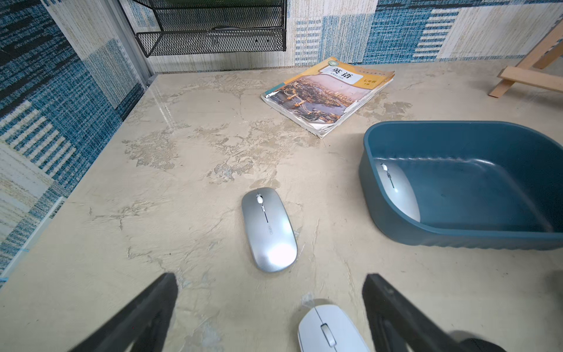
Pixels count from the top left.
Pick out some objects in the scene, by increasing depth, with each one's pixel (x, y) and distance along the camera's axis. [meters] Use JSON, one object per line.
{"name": "white computer mouse", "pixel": [327, 328], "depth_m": 0.181}
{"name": "silver computer mouse", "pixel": [269, 231], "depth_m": 0.238}
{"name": "silver computer mouse", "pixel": [397, 186], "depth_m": 0.259}

